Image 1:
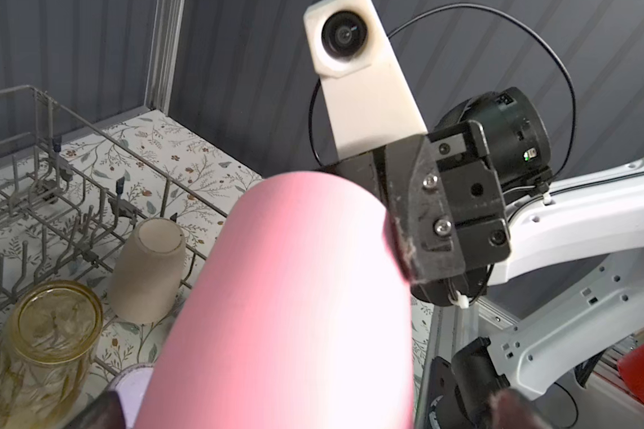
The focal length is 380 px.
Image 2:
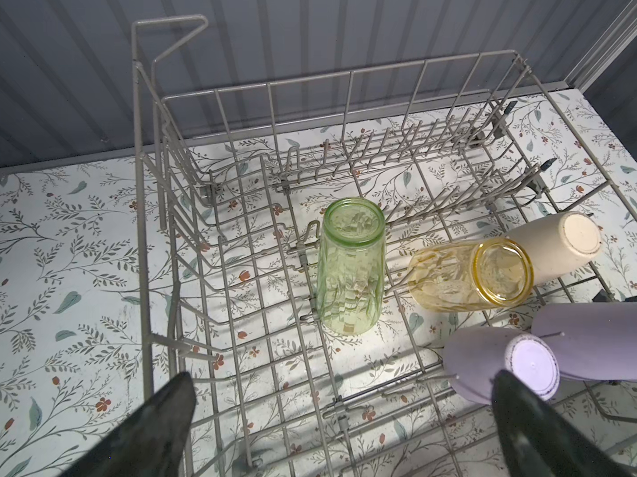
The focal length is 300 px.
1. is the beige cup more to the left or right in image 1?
left
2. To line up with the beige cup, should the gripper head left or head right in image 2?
right
